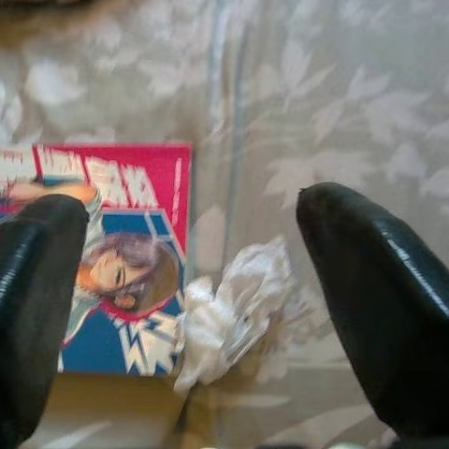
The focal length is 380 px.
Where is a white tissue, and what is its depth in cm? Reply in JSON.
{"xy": [221, 325], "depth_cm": 19.7}
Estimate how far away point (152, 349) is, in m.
0.19
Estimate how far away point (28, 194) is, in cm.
24.2
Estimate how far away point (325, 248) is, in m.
0.09
